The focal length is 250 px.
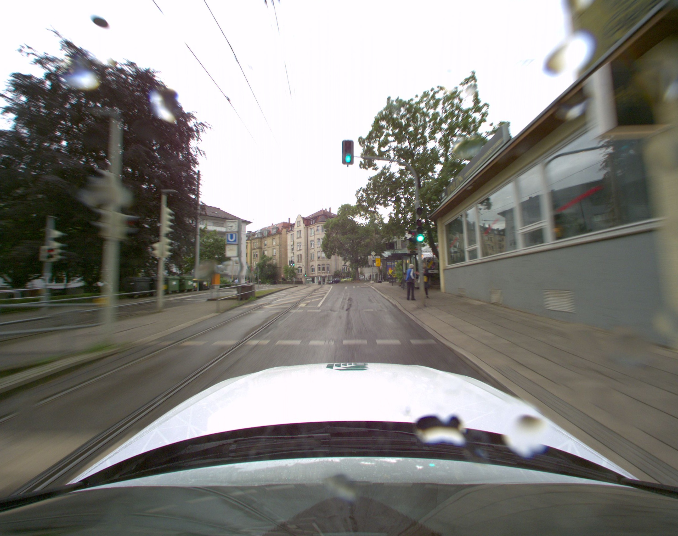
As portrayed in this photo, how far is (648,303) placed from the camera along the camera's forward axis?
4.14 metres

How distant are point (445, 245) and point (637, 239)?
857cm

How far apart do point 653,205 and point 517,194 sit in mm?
3711

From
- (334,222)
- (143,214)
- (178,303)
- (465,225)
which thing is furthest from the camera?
(334,222)

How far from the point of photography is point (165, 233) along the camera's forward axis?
35.9ft

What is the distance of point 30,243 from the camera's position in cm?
1511

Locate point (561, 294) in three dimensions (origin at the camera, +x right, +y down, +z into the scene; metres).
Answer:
(5.05, 0.64, 5.87)

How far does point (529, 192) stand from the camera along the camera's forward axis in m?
7.47

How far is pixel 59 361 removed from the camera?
17.0 feet

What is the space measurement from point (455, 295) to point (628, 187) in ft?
24.7

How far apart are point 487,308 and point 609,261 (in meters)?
3.83

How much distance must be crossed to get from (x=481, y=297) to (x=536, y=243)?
2.87 meters

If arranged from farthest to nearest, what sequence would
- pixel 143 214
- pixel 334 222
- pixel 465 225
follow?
1. pixel 334 222
2. pixel 143 214
3. pixel 465 225

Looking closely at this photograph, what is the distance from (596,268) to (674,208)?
1.55 m

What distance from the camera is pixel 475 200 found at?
985 centimetres

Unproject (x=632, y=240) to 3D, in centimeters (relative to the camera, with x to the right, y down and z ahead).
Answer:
(491, -44, 431)

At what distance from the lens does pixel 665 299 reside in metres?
3.87

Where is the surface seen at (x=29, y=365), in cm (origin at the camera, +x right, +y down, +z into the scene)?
(-606, 188, 490)

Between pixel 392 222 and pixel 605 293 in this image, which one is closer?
pixel 605 293

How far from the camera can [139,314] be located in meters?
11.3

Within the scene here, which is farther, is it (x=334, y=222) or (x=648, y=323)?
(x=334, y=222)

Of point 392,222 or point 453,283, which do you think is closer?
point 453,283

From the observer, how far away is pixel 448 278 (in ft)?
41.7
